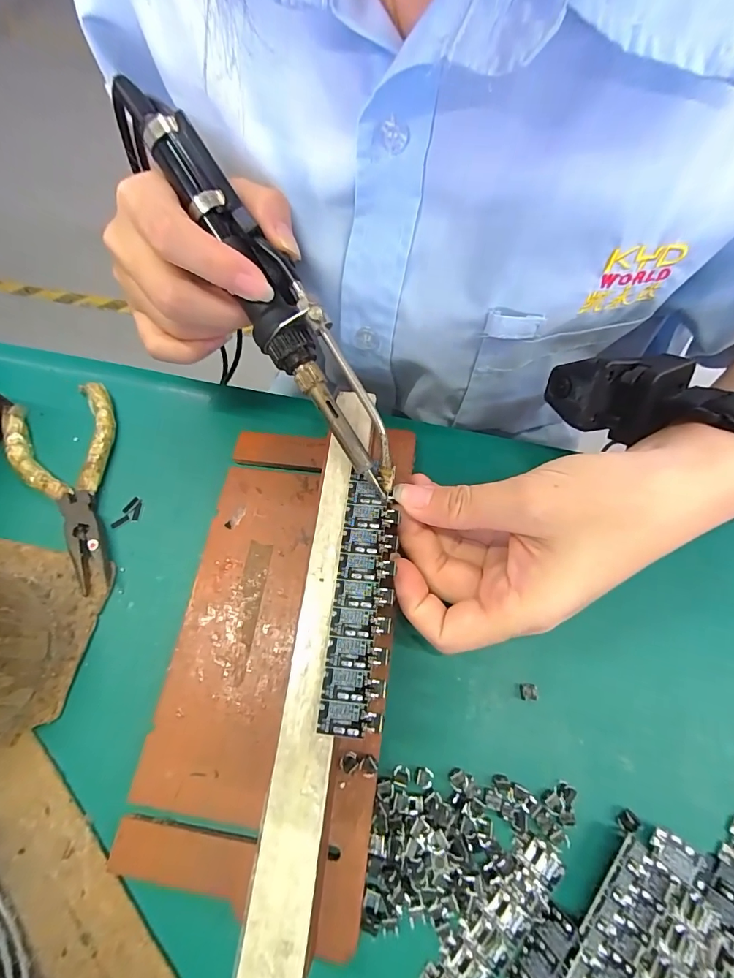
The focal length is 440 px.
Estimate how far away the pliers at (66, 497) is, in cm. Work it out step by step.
Edge pixels: (81, 386), (111, 580)
Real span across the line of sight ≈ 10.8 cm
Apparent span = √((111 − 81)² + (580 − 386)²) = 196 px
Distance = focal length × real span / apparent span = 440 × 10.8 / 196 = 24.2 cm
